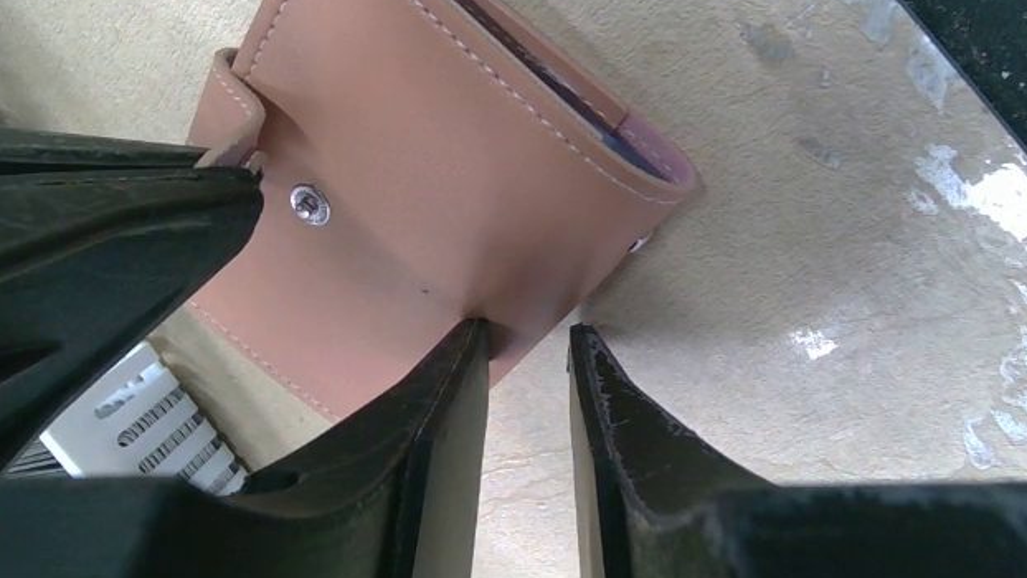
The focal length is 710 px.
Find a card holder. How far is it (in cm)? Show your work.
Pixel: (469, 175)
Edge pixels: (217, 53), (555, 324)
Span in pixels = √((555 − 217)² + (324 − 53)²) = 433 px
True span ≈ 8.2 cm
Depth = focal length × true span / span in pixels = 710 × 8.2 / 433 = 13.4 cm
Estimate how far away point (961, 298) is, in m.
0.123
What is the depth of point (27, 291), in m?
0.084
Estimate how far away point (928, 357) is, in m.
0.130
